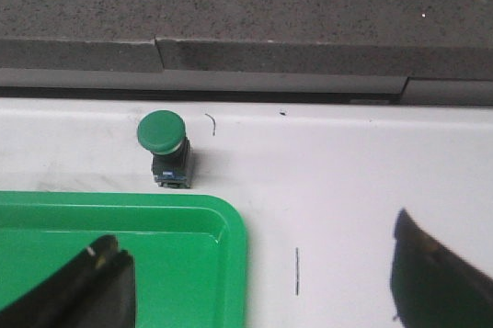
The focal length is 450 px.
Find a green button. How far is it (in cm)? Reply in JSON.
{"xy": [162, 129], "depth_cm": 35.4}
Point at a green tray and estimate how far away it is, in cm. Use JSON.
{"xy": [186, 239], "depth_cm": 38.3}
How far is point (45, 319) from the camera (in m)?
0.08
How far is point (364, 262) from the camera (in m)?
0.37
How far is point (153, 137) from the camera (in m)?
0.35
